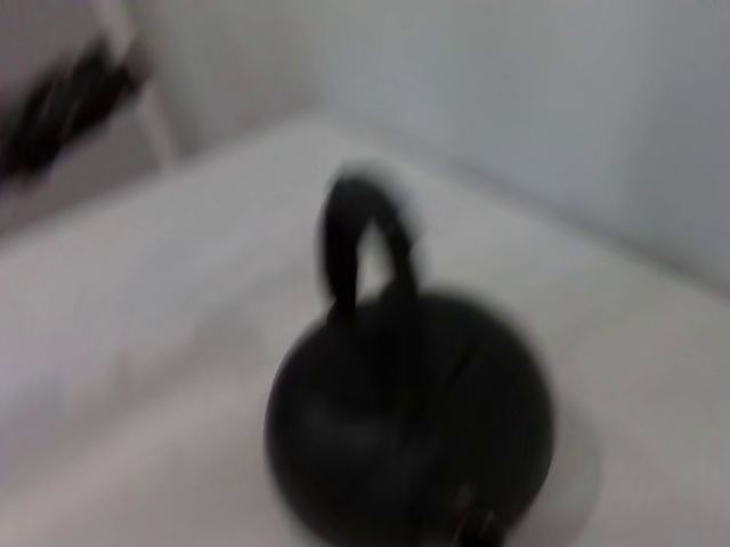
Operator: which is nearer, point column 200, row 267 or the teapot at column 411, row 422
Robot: The teapot at column 411, row 422
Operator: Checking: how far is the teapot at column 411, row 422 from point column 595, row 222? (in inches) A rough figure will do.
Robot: About 10 inches
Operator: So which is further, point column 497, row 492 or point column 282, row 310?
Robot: Point column 282, row 310
